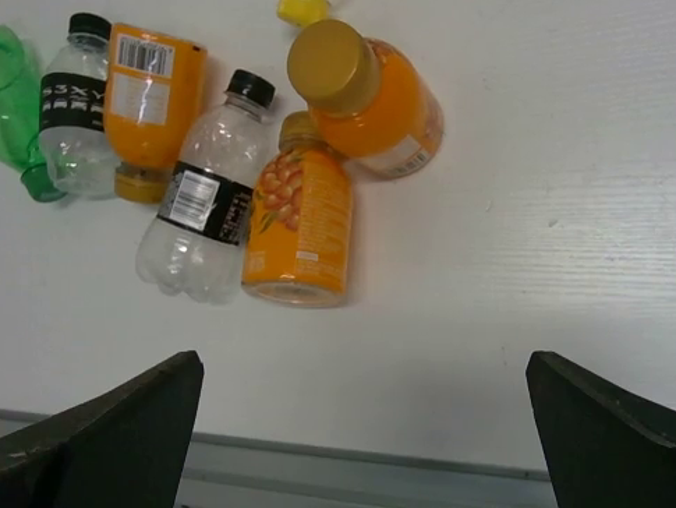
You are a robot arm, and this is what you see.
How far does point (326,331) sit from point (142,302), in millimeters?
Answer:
Between point (142,302) and point (326,331), the distance is 159 mm.
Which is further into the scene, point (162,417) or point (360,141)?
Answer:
Between point (162,417) and point (360,141), the greater distance from the camera belongs to point (360,141).
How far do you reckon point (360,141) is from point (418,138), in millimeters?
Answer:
The distance from point (360,141) to point (418,138) is 40 mm.
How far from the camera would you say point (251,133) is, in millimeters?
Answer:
The camera's distance to point (251,133) comes out to 366 mm.
